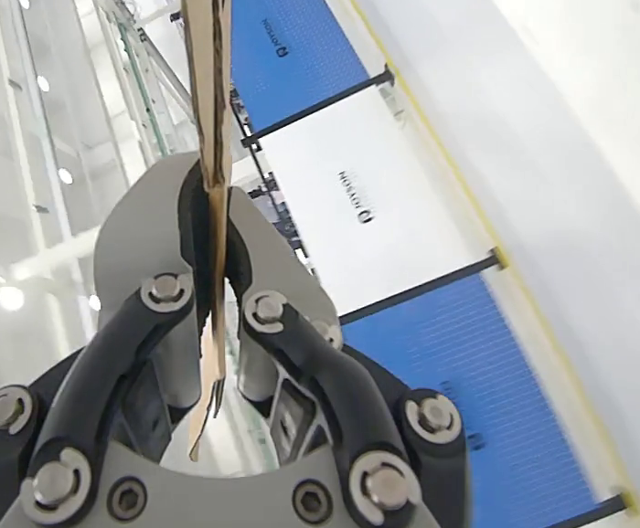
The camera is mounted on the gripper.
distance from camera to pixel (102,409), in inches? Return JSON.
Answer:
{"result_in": 2.7}
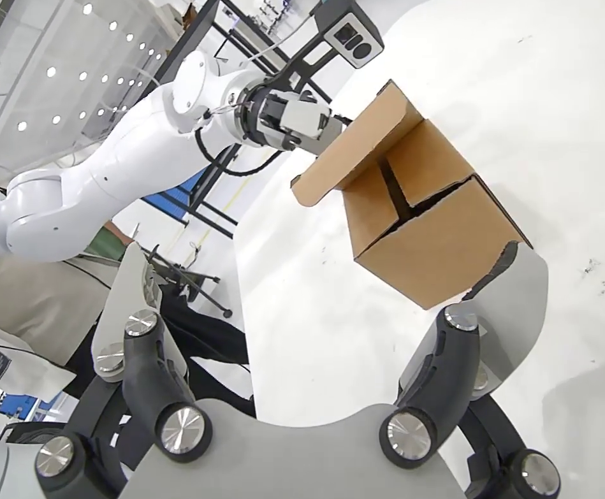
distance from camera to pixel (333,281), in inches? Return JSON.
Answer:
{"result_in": 13.2}
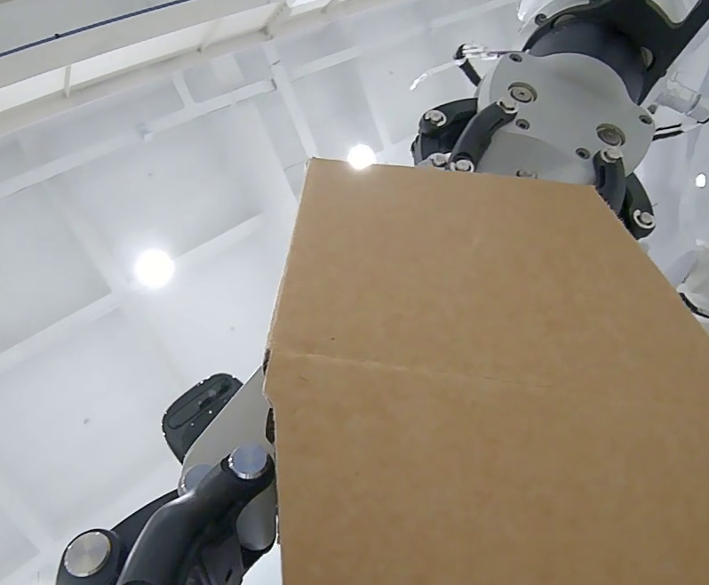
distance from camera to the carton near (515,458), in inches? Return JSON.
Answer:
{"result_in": 2.2}
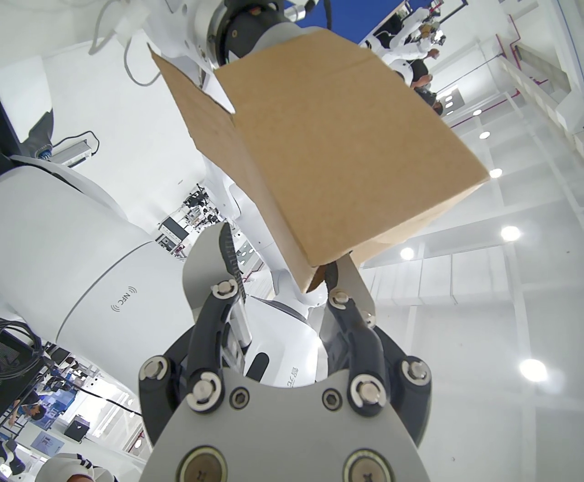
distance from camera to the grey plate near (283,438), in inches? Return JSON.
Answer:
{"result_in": 2.0}
